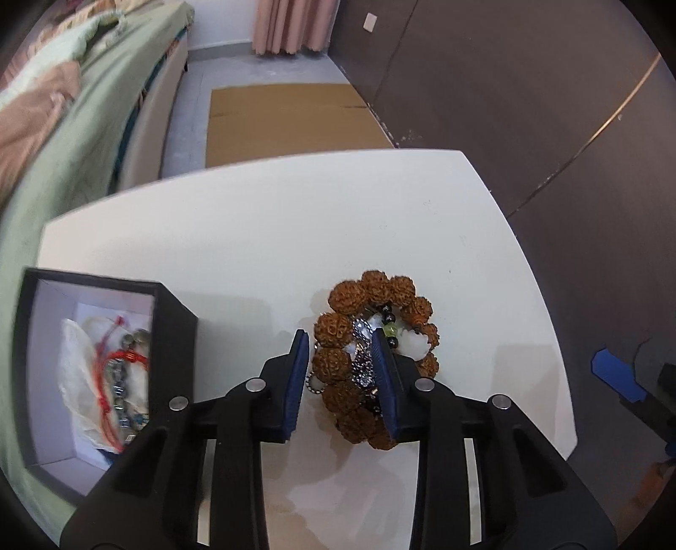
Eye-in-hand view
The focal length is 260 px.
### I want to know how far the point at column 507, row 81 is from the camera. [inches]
15.8 in, roughly.

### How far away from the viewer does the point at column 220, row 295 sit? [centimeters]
The camera is 14.2 cm from the point at column 220, row 295.

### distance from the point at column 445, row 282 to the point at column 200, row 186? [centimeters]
Looks like 19.6 cm.

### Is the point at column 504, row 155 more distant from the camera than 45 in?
No

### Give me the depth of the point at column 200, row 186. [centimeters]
It's 16.6 cm away.

